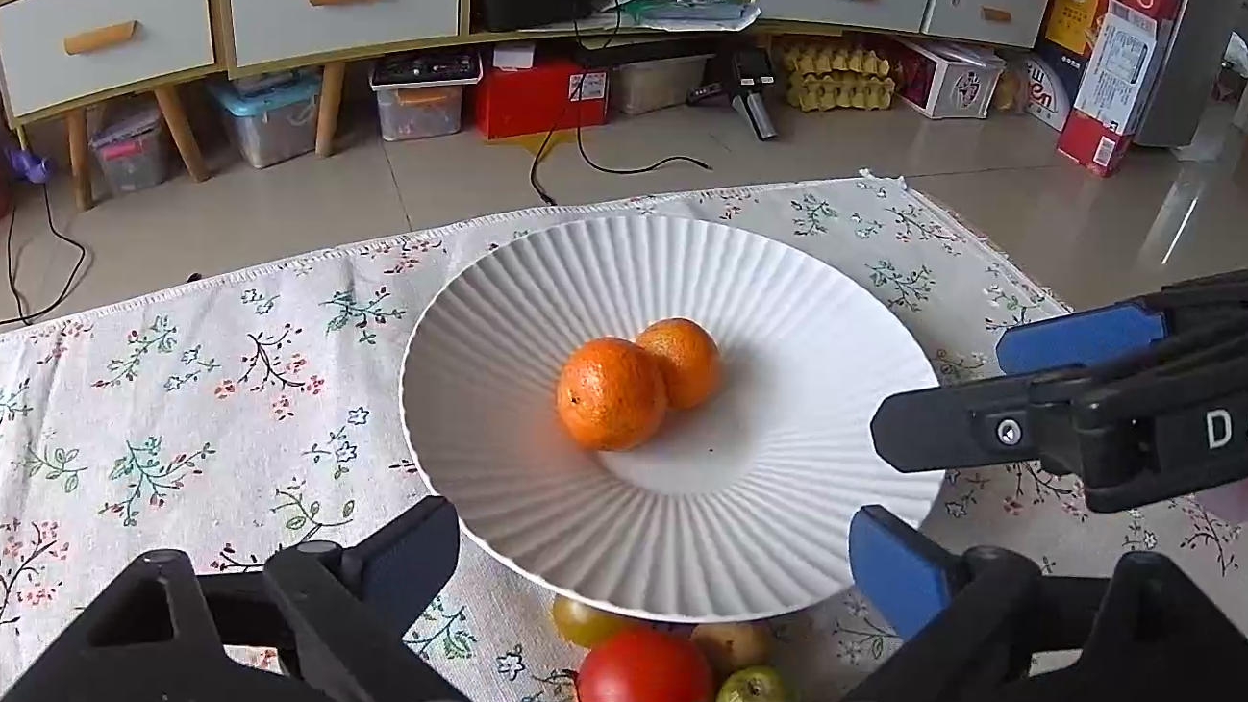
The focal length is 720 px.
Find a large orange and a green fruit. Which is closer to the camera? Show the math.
Large orange: at (609, 380), depth ≈ 25.8 cm
Green fruit: at (748, 689), depth ≈ 18.9 cm
Comparison: 18.9 < 25.8
Closer to the camera: green fruit
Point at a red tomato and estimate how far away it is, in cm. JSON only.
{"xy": [640, 666], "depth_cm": 18.9}
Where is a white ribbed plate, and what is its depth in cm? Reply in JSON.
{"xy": [721, 519], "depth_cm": 25.4}
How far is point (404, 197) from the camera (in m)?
1.028
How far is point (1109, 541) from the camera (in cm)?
27.0
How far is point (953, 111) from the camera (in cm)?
160.4
